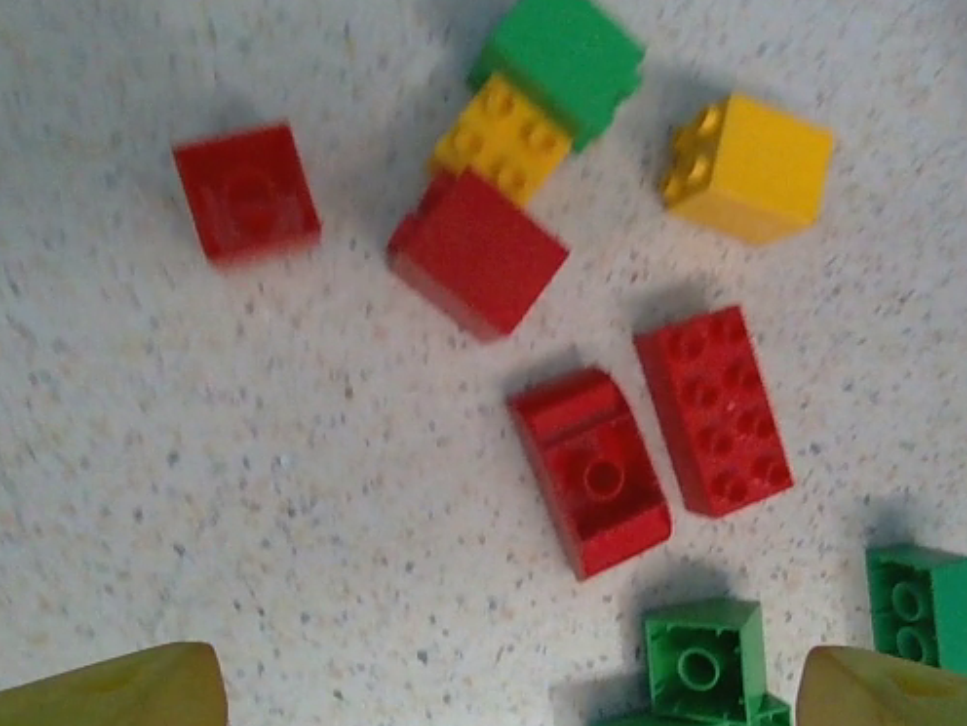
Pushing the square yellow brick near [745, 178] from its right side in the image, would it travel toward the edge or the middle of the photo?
the middle
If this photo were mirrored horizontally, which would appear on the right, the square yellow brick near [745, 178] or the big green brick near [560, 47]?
the big green brick
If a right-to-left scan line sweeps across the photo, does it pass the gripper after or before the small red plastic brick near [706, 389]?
after
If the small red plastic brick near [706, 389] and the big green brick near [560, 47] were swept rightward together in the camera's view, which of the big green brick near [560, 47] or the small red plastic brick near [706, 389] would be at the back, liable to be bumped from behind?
the big green brick
